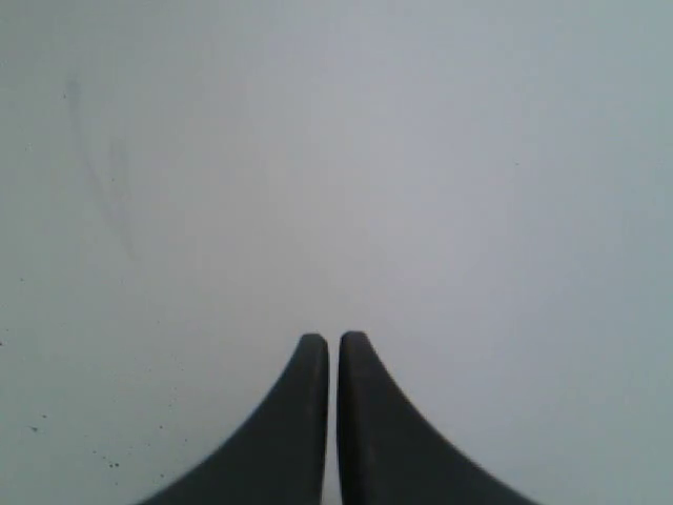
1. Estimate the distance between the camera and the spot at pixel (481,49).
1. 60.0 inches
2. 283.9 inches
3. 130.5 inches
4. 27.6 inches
4. 27.6 inches
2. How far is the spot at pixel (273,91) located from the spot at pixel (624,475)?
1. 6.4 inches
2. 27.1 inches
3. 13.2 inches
2. 27.1 inches
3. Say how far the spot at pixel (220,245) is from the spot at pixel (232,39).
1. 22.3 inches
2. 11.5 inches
2. 11.5 inches
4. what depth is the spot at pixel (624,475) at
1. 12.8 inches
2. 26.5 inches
2. 26.5 inches
